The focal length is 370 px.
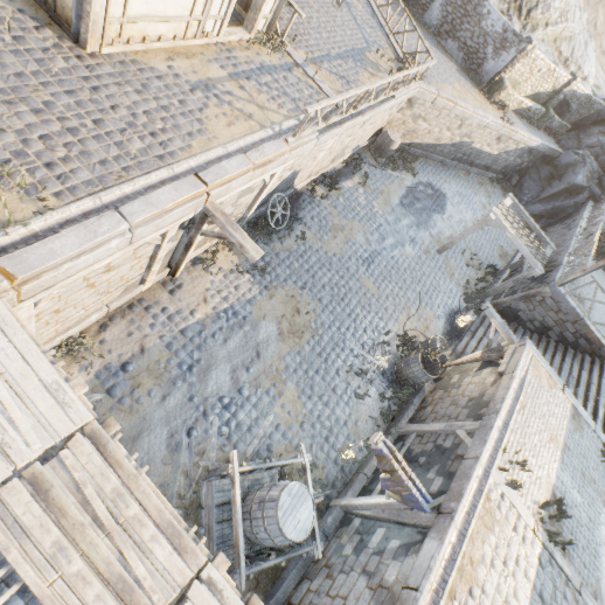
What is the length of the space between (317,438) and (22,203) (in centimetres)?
797

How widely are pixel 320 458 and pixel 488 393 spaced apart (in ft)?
15.9

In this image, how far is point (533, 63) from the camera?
2046 centimetres

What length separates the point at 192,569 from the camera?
445 cm

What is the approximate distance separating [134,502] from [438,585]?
16.1 ft

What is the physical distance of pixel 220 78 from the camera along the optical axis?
888 cm

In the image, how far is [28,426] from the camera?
4221mm

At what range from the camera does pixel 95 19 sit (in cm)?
665

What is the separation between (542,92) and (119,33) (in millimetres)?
26357

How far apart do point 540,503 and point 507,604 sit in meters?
2.39

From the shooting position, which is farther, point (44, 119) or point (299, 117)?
point (299, 117)

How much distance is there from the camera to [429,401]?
455 inches

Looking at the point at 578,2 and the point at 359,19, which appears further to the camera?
the point at 578,2

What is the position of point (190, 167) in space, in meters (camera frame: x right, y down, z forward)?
(-2.17, -2.66, 7.21)

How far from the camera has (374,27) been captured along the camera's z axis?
642 inches

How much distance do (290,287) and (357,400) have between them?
12.7ft

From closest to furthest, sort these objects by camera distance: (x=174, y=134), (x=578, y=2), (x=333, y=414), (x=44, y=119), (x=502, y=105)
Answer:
(x=44, y=119) → (x=174, y=134) → (x=333, y=414) → (x=502, y=105) → (x=578, y=2)

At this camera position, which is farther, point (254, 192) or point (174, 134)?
point (254, 192)

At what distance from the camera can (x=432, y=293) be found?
15274mm

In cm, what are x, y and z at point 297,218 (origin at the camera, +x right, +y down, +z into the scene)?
(-17, -295, 1287)

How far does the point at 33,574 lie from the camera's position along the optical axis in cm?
381

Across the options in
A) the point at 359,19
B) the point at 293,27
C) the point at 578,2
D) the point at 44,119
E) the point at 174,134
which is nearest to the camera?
the point at 44,119

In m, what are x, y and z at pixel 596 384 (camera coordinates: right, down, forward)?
(10.48, 2.89, 13.20)
